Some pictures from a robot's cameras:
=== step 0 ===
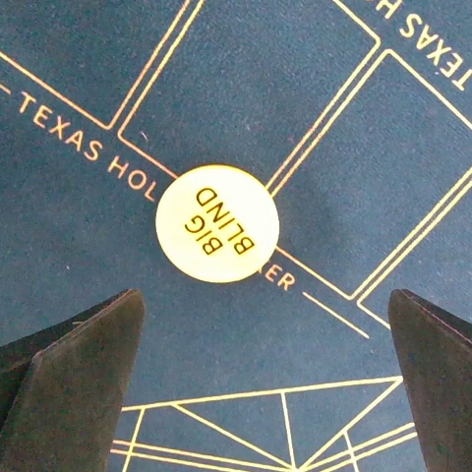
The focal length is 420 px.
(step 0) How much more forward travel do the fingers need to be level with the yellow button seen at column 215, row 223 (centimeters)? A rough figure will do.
4

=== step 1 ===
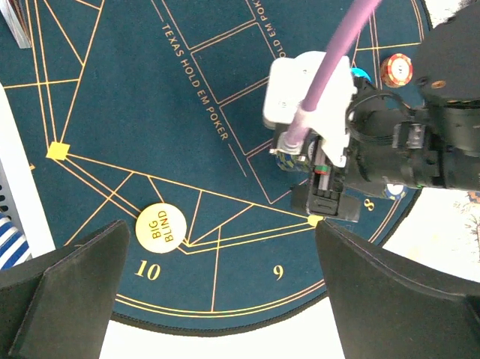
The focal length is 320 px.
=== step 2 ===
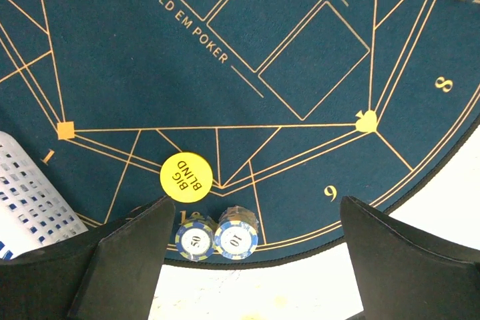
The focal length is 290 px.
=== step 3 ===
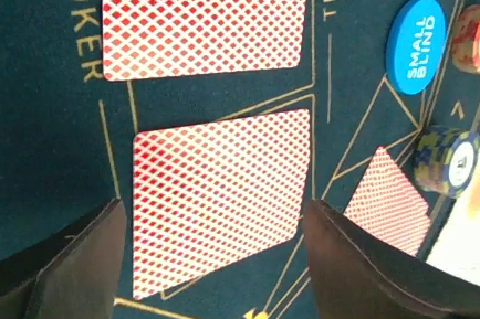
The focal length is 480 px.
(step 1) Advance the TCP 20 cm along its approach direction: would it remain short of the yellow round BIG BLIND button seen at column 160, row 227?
no

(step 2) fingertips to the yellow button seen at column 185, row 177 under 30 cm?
yes

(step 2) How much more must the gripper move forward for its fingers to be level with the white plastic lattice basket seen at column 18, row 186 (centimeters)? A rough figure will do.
5

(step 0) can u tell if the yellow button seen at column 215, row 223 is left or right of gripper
left

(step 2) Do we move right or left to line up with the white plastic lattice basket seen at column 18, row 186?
left

